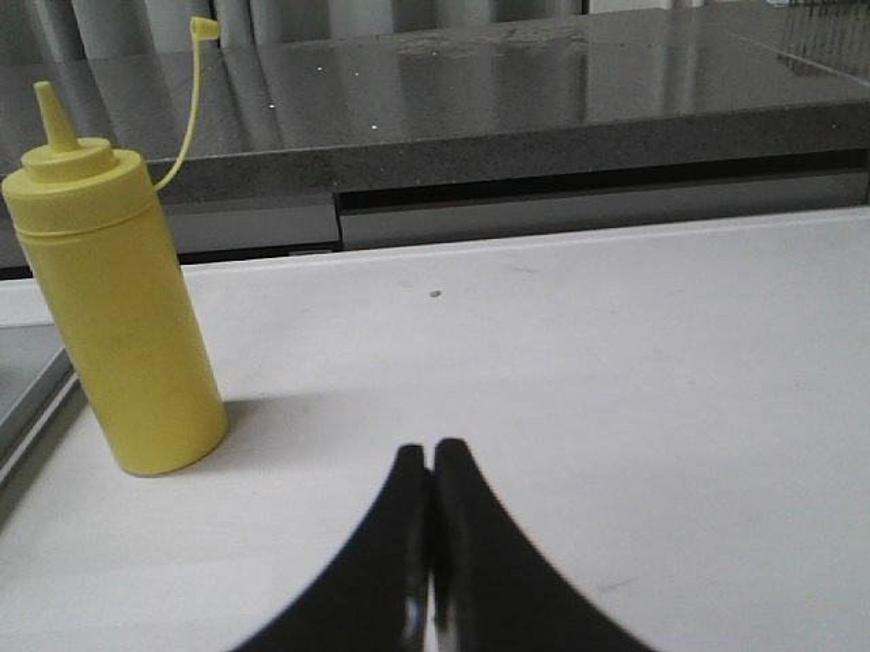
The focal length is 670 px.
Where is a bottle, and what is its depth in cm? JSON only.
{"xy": [83, 203], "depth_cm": 28.9}
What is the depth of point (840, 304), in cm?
45.4
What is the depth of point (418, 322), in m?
0.485
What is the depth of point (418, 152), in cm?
54.8
